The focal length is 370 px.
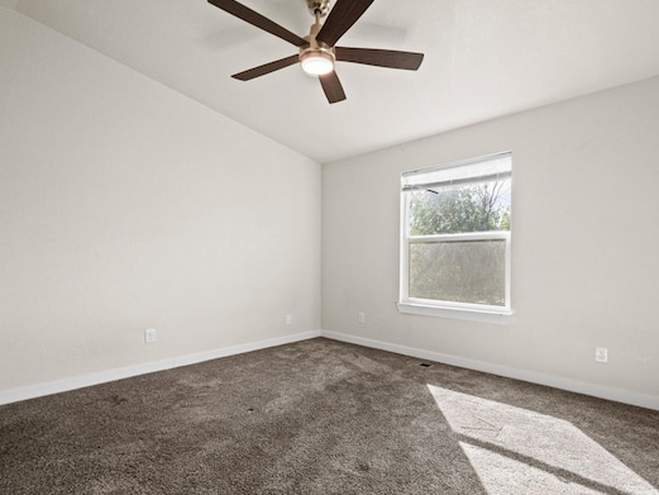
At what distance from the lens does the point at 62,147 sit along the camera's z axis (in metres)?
3.12

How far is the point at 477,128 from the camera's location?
3511 mm

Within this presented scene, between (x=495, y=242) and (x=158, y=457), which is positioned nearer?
(x=158, y=457)

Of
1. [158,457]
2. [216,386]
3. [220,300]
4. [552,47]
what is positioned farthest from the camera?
[220,300]

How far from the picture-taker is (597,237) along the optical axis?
2.77 metres

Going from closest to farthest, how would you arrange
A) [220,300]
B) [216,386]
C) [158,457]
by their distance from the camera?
[158,457] → [216,386] → [220,300]

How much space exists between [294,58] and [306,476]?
2364mm

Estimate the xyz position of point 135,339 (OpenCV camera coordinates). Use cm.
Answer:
(-178, 85, 348)

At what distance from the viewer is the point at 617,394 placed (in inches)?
104

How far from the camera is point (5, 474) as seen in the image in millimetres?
1858

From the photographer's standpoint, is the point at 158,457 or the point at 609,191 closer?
the point at 158,457

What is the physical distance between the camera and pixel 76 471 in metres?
1.87

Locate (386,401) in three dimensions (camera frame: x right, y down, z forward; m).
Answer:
(0.43, 1.15, 2.73)

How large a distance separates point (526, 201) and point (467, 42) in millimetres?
1431

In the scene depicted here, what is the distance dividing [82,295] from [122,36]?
84.3 inches

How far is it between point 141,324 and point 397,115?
10.2 ft

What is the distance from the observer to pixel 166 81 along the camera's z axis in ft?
11.9

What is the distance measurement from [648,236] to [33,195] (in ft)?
15.0

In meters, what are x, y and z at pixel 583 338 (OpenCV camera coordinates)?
(2.00, 0.71, 2.83)

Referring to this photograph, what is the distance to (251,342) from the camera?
431 centimetres

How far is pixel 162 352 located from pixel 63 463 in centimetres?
172

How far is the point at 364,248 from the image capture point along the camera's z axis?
4527 mm

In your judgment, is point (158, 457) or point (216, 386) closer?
point (158, 457)
